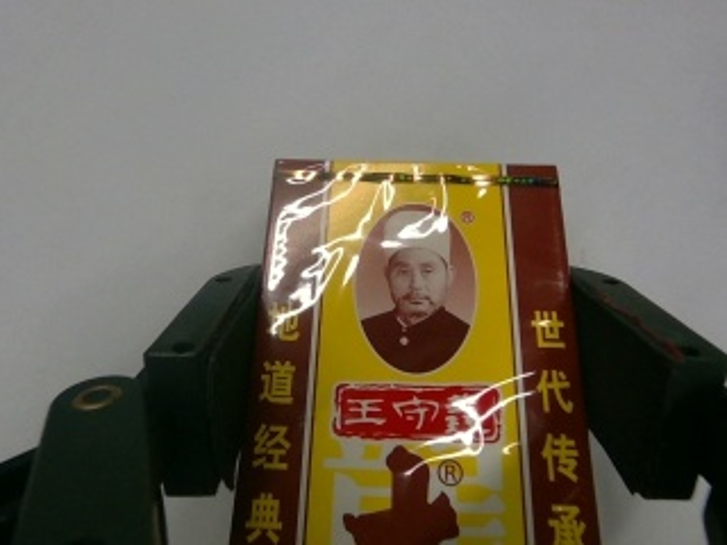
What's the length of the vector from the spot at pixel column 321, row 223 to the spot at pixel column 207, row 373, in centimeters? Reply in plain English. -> The spot at pixel column 321, row 223 and the spot at pixel column 207, row 373 are 3.9 cm apart.
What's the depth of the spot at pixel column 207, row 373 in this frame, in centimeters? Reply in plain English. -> The z-distance from the camera to the spot at pixel column 207, row 373 is 7.0 cm.
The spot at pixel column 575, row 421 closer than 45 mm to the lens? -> No
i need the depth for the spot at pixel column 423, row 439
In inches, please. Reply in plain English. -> From where the picture was taken, the spot at pixel column 423, row 439 is about 3.3 in away.
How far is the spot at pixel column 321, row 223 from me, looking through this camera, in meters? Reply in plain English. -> Looking through the camera, the spot at pixel column 321, row 223 is about 0.098 m away.
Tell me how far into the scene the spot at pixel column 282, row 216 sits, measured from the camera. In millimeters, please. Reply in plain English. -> From the viewpoint of this photo, the spot at pixel column 282, row 216 is 99 mm away.
